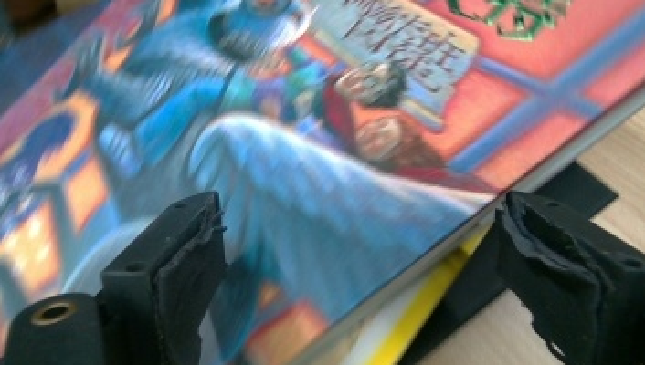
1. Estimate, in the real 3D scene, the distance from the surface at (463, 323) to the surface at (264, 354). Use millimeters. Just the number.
83
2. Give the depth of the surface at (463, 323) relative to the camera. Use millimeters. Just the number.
152
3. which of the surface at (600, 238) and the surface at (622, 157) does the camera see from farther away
surface at (622, 157)
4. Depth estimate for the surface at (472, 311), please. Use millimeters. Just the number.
153
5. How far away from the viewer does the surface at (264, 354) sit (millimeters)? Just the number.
109
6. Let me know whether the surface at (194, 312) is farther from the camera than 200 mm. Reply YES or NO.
NO
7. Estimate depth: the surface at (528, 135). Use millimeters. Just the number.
113
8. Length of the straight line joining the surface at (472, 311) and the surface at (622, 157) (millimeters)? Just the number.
104
